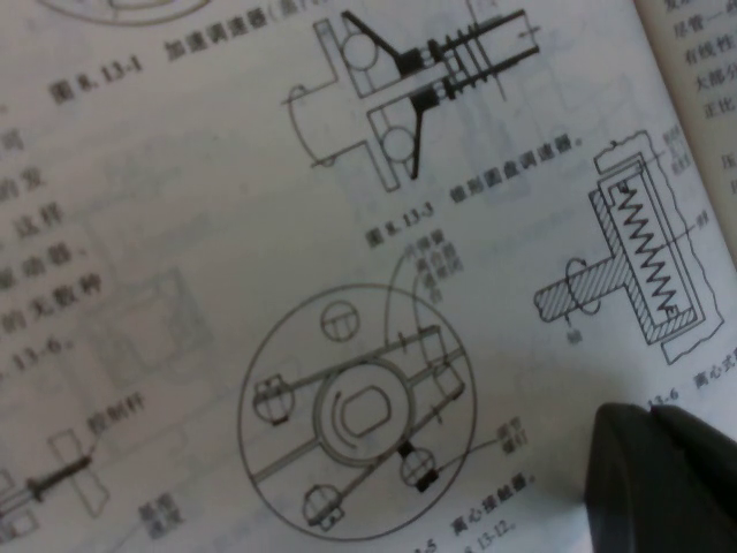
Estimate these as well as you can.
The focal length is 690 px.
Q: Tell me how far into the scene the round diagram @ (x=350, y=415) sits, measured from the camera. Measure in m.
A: approximately 0.110 meters
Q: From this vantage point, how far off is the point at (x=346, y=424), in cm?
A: approximately 11.0 centimeters
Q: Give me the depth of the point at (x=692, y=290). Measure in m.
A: approximately 0.135 meters
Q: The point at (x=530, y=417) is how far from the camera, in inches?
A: approximately 4.7 inches
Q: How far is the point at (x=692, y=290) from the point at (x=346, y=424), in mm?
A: approximately 74 millimeters
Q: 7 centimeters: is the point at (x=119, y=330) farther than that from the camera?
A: yes
